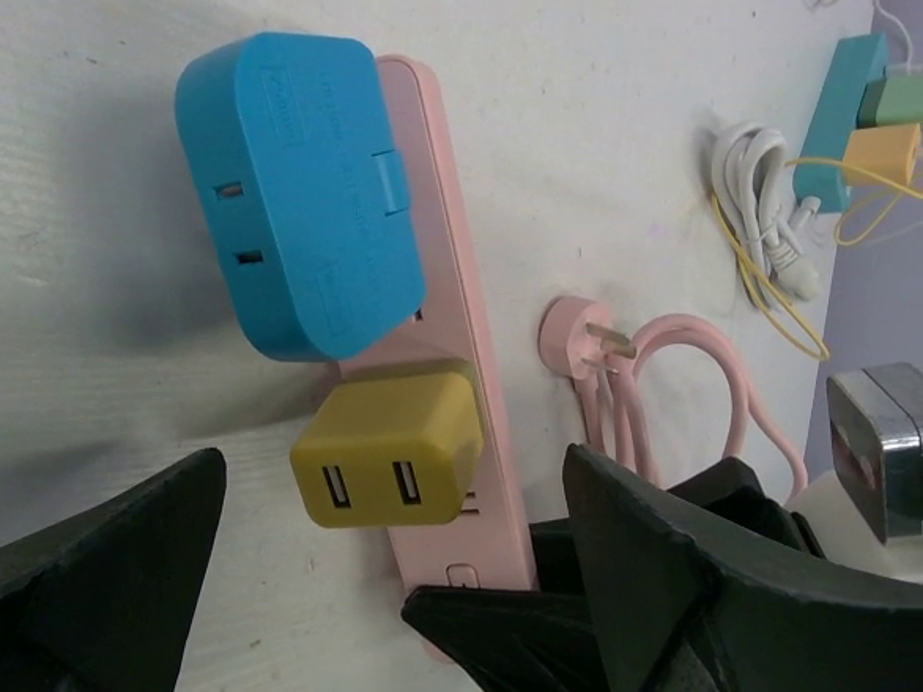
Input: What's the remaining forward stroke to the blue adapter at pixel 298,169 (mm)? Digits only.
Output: 23
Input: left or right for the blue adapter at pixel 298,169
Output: left
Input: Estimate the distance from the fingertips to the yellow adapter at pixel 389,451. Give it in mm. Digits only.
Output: 10
